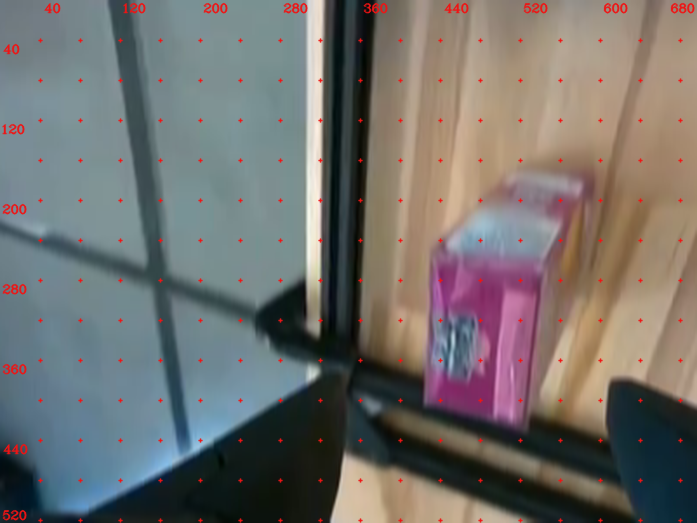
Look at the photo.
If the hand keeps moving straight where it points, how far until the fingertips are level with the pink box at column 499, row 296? About 8.3 cm
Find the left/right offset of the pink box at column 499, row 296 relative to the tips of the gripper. 1.4 cm to the right
